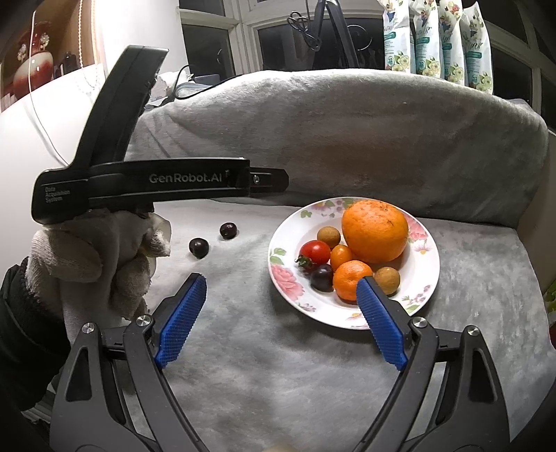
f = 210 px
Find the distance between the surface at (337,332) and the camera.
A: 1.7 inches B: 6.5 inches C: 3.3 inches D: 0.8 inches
B
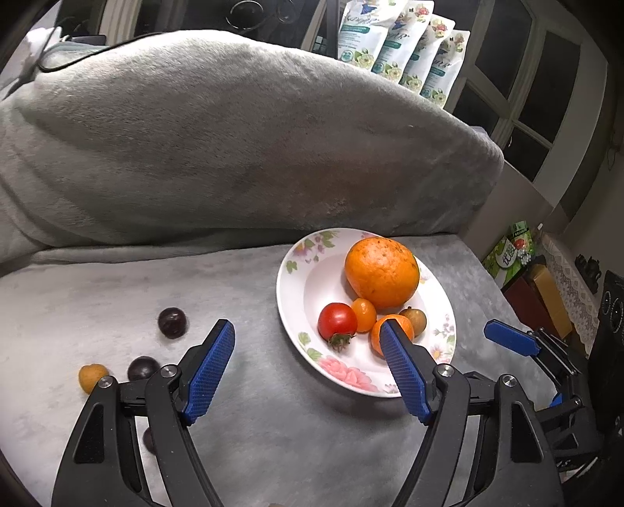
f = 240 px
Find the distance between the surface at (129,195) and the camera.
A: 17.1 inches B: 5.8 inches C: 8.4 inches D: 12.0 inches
B
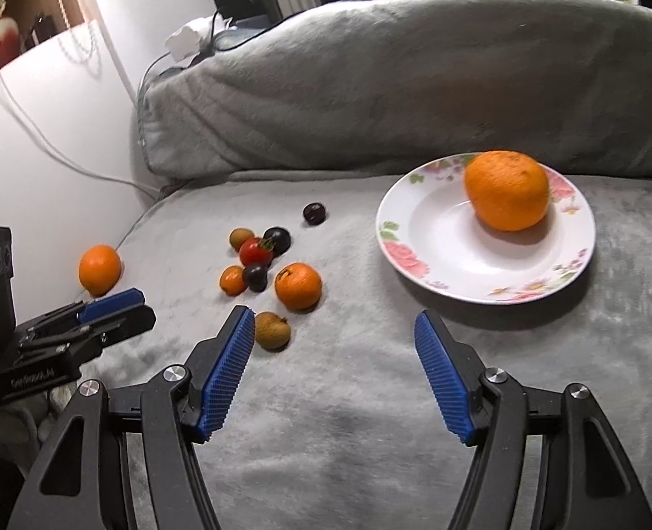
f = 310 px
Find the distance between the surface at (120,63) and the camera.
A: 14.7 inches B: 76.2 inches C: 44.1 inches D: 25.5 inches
A
